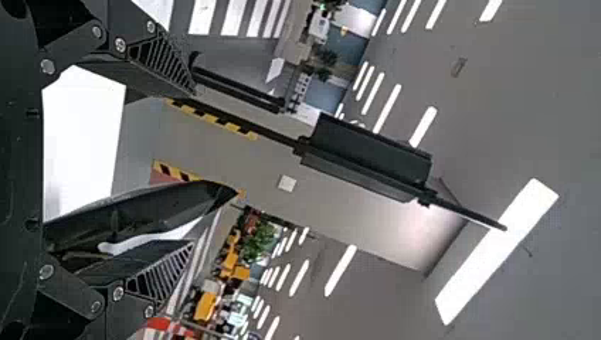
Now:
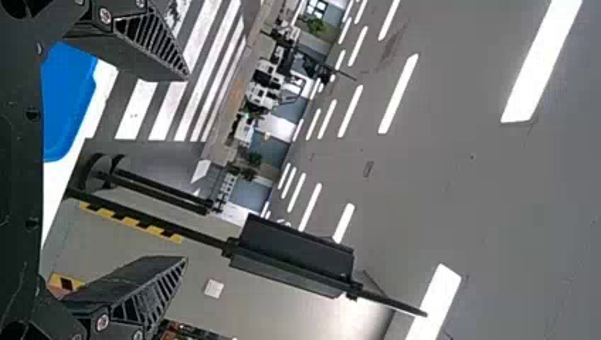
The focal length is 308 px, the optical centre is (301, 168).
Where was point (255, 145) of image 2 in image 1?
[331, 41]
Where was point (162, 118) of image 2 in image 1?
[232, 11]
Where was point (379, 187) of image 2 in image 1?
[470, 89]
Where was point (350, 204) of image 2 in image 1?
[432, 108]
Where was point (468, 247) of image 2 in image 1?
[577, 162]
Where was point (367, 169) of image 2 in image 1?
[458, 67]
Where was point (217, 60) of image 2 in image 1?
out of view
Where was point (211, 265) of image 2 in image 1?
[284, 162]
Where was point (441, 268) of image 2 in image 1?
[533, 183]
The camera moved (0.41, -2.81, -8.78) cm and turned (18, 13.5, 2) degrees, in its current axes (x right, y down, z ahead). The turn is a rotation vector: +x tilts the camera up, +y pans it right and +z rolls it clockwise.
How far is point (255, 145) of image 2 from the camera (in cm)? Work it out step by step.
Same point in image 1: (331, 41)
Lens distortion: small
Corrected for the turn = (331, 41) rotated by (-18, -13.5, -2) degrees = (255, 145)
Shift in x = 255 - 255 = 0 px, too small to triangulate
Estimated depth ≈ 1155.9 cm
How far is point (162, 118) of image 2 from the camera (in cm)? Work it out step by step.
Same point in image 1: (232, 11)
Lens distortion: small
Corrected for the turn = (232, 11) rotated by (-18, -13.5, -2) degrees = (157, 115)
Shift in x = 157 - 162 = -5 px, too small to triangulate
Estimated depth ≈ 316.4 cm
